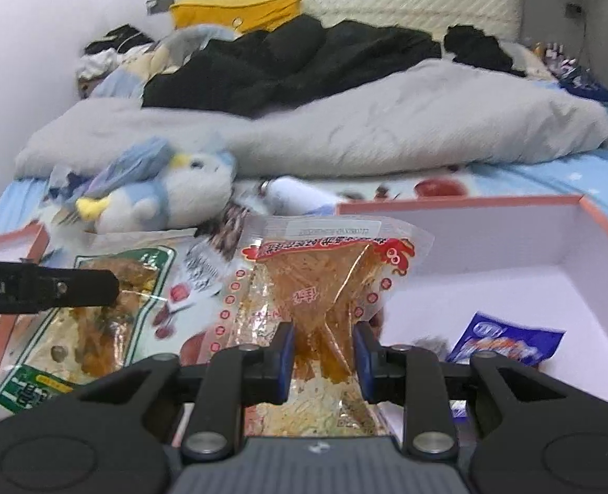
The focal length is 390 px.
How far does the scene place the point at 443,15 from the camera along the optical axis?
5.211 ft

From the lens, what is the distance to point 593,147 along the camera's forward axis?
699 millimetres

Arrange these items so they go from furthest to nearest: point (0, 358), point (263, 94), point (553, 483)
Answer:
point (263, 94)
point (0, 358)
point (553, 483)

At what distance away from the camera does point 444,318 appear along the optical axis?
430mm

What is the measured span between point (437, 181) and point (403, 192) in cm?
7.8

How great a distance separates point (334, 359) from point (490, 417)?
0.073 m

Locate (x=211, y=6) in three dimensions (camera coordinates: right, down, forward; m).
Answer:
(-0.455, -1.141, 1.562)

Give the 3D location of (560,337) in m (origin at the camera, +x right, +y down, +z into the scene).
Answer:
(0.260, 0.095, 0.327)

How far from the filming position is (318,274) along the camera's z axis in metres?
0.161

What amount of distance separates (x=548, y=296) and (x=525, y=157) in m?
0.366

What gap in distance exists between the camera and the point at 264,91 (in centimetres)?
74.2

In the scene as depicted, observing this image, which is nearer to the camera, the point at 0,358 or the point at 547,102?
the point at 0,358

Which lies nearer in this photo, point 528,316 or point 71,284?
point 71,284

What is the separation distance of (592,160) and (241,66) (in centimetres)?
83.3

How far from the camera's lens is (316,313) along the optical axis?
14.7 cm

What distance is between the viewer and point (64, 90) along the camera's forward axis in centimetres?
150.6

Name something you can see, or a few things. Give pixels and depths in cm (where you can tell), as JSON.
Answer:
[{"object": "blue snack packet", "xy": [503, 339]}, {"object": "grey duvet", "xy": [393, 135], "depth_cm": 65.8}]

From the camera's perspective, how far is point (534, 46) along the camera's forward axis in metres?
1.608
